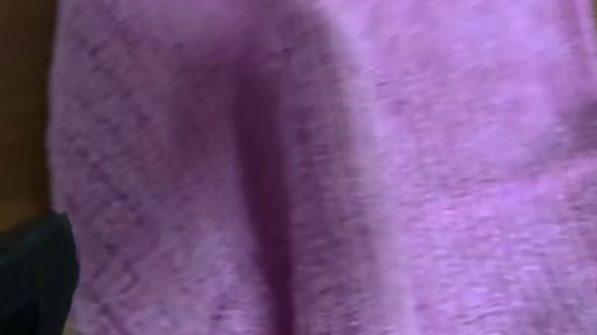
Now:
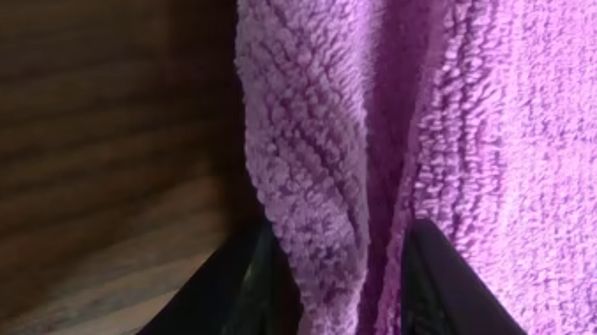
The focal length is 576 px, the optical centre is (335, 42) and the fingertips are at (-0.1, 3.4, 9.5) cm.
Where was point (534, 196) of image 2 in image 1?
[448, 244]
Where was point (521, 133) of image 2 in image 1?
[416, 195]
